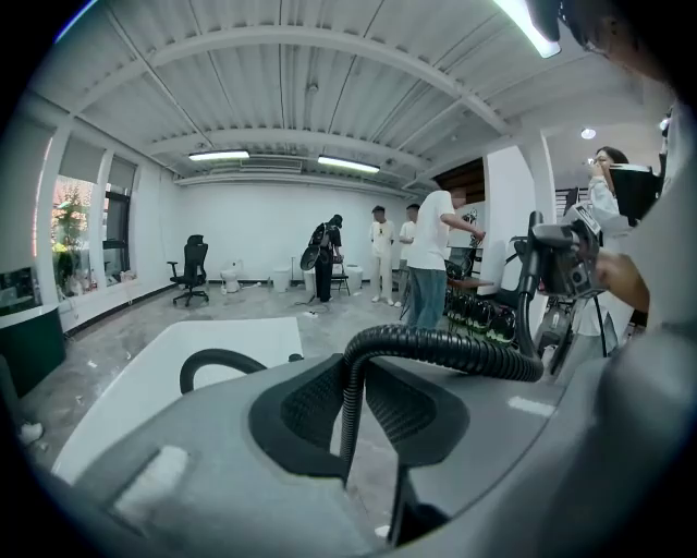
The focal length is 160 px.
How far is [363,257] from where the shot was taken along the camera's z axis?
434.9 centimetres

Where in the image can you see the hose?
(351,398)

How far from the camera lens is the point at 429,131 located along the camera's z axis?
188.9cm

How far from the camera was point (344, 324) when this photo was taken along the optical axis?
2.098 meters

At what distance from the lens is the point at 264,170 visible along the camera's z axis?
114.47 inches

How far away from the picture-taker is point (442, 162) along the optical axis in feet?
8.033

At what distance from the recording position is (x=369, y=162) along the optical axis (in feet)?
10.450

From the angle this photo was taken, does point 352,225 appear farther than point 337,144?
Yes

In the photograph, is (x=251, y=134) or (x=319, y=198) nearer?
(x=251, y=134)

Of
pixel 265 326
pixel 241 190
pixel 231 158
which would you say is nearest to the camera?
pixel 265 326

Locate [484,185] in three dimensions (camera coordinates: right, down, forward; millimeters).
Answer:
(2712, -1770, 2474)

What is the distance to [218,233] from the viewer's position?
10.435 feet

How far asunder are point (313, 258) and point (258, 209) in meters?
2.161

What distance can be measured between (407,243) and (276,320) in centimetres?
233.0

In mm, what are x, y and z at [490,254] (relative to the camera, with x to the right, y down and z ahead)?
(2214, -308, 2068)

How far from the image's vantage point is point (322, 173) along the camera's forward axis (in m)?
3.742

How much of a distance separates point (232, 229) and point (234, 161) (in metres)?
1.508

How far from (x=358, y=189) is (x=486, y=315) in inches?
149.23
